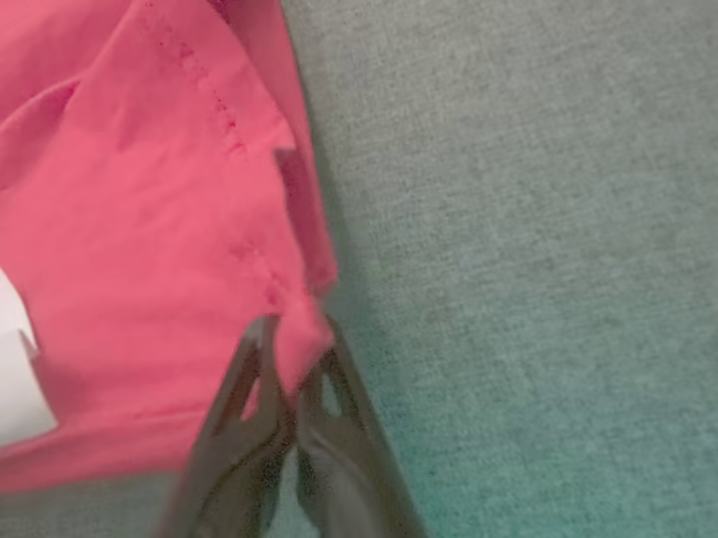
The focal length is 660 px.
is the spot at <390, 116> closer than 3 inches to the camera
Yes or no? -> no
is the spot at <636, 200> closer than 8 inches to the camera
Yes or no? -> yes
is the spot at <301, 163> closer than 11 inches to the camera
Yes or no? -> yes
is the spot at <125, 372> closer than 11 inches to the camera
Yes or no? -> yes
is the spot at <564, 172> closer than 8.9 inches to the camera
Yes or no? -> yes
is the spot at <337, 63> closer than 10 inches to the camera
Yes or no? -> yes
